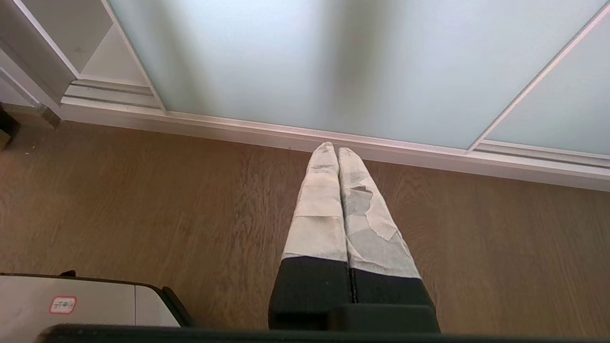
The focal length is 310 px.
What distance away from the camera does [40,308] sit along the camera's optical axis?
431mm

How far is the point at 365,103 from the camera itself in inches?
27.70

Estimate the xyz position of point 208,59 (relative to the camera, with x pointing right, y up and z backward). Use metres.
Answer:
(-0.206, 0.240, -0.643)

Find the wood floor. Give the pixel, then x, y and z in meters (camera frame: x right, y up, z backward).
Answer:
(143,200), at (-0.420, -0.069, -0.788)

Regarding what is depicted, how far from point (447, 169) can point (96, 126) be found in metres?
1.03

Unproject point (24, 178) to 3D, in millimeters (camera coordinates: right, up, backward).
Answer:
(-734, -13, -791)

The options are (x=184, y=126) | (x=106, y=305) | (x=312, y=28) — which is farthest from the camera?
(x=184, y=126)

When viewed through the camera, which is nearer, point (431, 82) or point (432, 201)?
point (431, 82)

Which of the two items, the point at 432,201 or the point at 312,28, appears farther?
the point at 432,201

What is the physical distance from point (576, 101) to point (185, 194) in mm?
921

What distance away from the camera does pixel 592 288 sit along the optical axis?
0.77 meters

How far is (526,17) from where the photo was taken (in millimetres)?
482

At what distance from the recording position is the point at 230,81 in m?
0.69

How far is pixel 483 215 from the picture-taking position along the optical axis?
0.85 meters

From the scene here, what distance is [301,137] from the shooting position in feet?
2.76

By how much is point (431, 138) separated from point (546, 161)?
33.5cm

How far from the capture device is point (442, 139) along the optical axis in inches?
31.25

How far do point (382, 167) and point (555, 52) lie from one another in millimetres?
464
